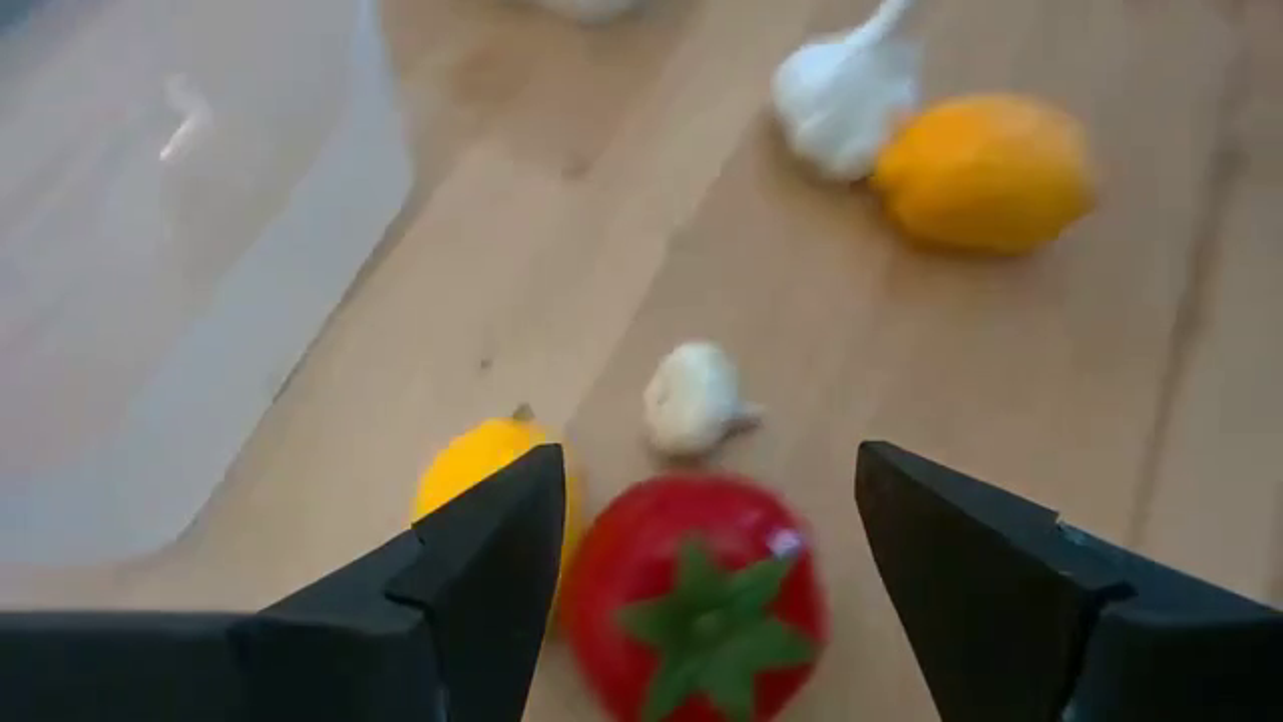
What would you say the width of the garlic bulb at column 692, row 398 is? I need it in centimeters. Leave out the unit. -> 3.5
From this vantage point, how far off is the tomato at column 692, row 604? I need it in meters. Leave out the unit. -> 0.144
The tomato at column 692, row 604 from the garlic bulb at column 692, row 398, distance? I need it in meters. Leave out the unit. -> 0.072
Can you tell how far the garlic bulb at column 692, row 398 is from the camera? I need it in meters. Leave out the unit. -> 0.201
